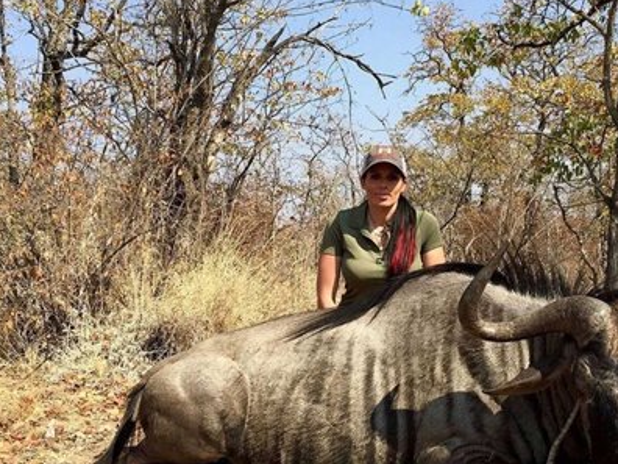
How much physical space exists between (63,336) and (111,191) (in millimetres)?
1422

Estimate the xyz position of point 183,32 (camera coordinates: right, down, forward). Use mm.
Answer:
(-1554, -2484, 9777)

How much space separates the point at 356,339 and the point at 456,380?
2.09 ft

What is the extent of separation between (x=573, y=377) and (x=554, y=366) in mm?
106

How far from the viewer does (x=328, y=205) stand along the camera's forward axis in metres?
13.4

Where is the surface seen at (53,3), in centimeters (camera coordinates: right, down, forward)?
(-344, -308, 1079)

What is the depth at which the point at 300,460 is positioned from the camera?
4.06m

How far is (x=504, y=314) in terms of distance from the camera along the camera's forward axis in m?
3.91

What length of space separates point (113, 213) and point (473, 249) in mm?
6648

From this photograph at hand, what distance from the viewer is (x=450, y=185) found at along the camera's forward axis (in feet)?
64.2

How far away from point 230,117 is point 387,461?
21.7 ft

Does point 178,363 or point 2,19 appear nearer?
point 178,363

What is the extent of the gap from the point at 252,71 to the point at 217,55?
1.55ft

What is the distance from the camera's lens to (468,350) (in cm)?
392

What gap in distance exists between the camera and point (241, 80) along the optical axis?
984 cm

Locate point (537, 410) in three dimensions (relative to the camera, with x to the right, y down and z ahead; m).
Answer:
(1.13, 0.88, 3.72)

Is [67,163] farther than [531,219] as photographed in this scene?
No

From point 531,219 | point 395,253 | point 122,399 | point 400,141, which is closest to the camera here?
point 395,253

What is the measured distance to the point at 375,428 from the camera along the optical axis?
13.0ft

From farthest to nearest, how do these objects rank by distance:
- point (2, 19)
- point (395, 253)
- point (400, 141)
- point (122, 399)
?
1. point (400, 141)
2. point (2, 19)
3. point (122, 399)
4. point (395, 253)

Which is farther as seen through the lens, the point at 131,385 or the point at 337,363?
the point at 131,385

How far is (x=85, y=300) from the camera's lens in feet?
23.6

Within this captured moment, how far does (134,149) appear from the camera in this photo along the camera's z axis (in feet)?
26.5
